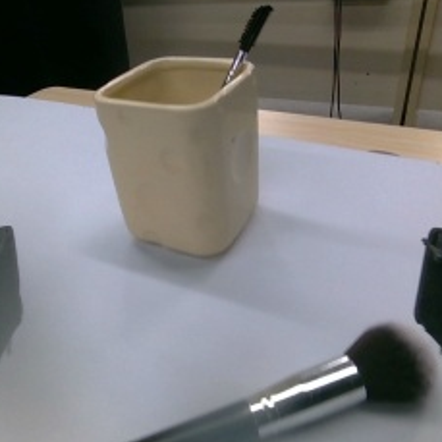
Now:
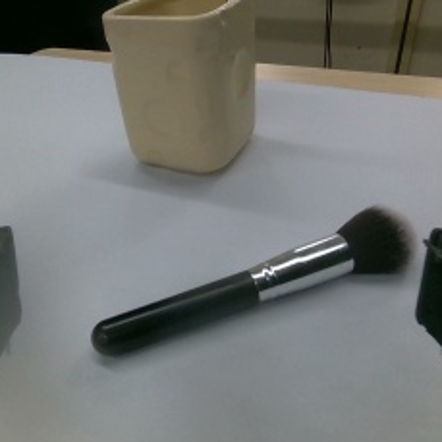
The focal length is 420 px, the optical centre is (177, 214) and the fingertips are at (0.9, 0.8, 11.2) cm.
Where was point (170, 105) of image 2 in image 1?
[166, 190]
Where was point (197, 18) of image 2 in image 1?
[193, 108]
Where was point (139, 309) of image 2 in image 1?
out of view
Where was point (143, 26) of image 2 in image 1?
[135, 112]
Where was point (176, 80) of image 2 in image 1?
[171, 167]
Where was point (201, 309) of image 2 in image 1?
out of view
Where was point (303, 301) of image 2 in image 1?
[308, 436]
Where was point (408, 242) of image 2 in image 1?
[426, 371]
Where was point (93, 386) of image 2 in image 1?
out of view
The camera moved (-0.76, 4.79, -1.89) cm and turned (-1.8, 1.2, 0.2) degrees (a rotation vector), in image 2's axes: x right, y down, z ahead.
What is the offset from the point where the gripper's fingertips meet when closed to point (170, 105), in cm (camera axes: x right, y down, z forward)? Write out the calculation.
Same point in image 1: (166, 190)
Lens distortion: small
Without the rotation = (166, 190) rotated by (1.8, -1.2, -0.2) degrees = (157, 177)
Disparity in y = 177 - 105 = 72 px
Pixels from centre = 177 - 214 = -37 px
Depth = (focal length * move down - pixels from centre * move ahead) / disparity = (420 * 4.79 - (-37) * (-1.89)) / 72 = (2011.8 - 69.93) / 72 = 1941.87 / 72 = 27.0 cm
Right of the camera = (x - centre x) * depth / focal length = (170 - 177) * 27.0 / 420 = -0.5 cm
Down from the camera = (y - centre y) * depth / focal length = (105 - 214) * 27.0 / 420 = -7.0 cm
From the fingertips = (right, down, depth) - fingertips = (-0.5, -7.0, 27.0) - (0.9, 0.8, 11.2) = (-1.4, -7.8, 15.8) cm
If I closed now, would that point be between the fingertips? no
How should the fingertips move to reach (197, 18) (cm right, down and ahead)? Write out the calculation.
Same point in image 1: (193, 108)
Lens distortion: small
Without the rotation = (193, 108) rotated by (1.8, -1.2, -0.2) degrees = (184, 94)
Disparity in y = 94 - 18 = 76 px
Pixels from centre = 94 - 214 = -120 px
Depth = (focal length * move down - pixels from centre * move ahead) / disparity = (420 * 4.79 - (-120) * (-1.89)) / 76 = (2011.8 - 226.8) / 76 = 1785 / 76 = 23.5 cm
Right of the camera = (x - centre x) * depth / focal length = (197 - 177) * 23.5 / 420 = 1.1 cm
Down from the camera = (y - centre y) * depth / focal length = (18 - 214) * 23.5 / 420 = -11.0 cm
From the fingertips = (right, down, depth) - fingertips = (1.1, -11.0, 23.5) - (0.9, 0.8, 11.2) = (0.2, -11.8, 12.3) cm
If I closed now, would that point be between the fingertips? no
